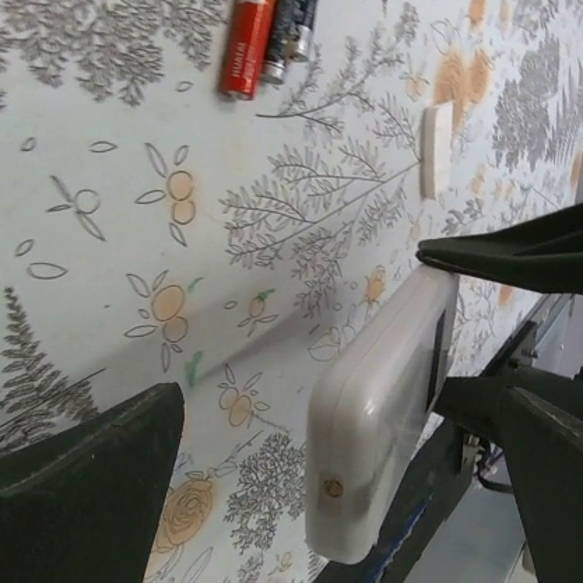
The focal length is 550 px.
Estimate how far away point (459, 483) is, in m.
0.513
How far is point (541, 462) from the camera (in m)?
0.116
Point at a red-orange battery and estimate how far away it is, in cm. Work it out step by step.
Location: (249, 31)
Opposite edges: (230, 39), (264, 46)
Span in pixels = √((264 - 230)² + (46 - 39)²) = 35 px
Actual span ≈ 1.0 cm
Distance = focal length × actual span / span in pixels = 550 × 1.0 / 35 = 15.7 cm
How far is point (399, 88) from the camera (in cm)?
25.9
